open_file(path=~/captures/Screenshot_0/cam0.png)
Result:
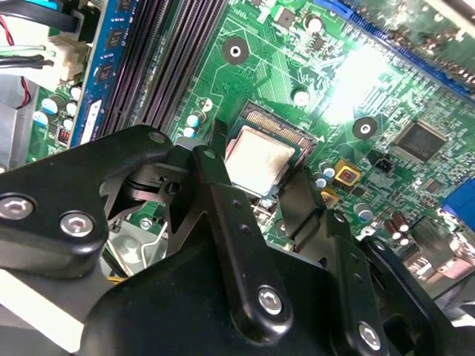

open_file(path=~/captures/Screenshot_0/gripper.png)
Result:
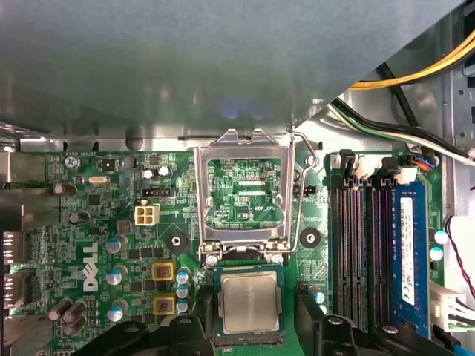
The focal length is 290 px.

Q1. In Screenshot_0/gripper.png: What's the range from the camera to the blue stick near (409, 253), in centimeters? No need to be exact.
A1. 15 cm

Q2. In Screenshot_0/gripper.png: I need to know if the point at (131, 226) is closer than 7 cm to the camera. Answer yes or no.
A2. no

